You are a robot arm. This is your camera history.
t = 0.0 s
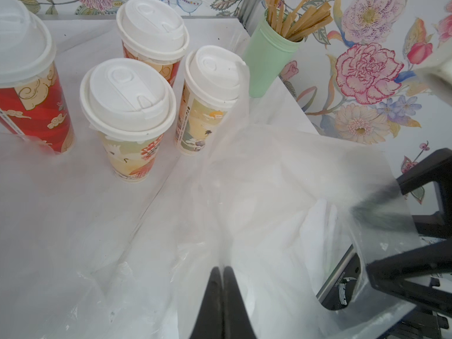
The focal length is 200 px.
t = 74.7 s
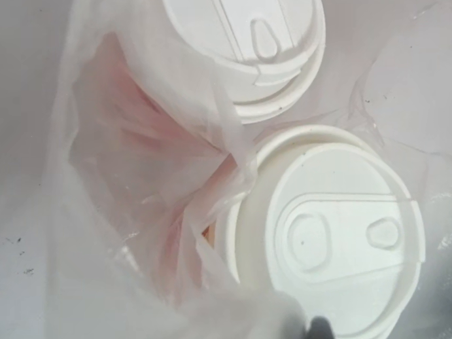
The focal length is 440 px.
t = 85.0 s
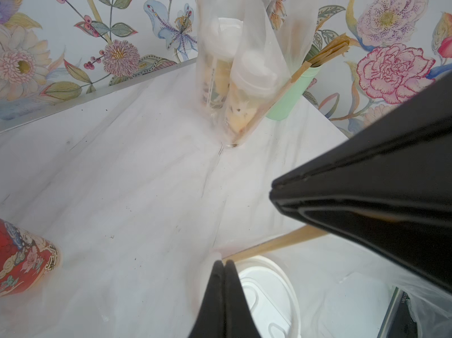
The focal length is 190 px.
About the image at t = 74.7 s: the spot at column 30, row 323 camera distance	297 mm
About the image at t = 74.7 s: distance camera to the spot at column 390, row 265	159 mm
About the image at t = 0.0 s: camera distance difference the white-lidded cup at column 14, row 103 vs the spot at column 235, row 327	127 mm
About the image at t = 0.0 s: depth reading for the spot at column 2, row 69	161 mm
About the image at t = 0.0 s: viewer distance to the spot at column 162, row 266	301 mm
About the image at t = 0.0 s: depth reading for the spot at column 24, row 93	186 mm
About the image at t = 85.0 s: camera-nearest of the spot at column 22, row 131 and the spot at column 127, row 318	the spot at column 127, row 318
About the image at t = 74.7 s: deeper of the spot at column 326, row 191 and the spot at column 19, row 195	the spot at column 19, row 195
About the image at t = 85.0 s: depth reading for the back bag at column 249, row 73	280 mm
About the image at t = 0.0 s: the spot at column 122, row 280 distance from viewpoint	275 mm
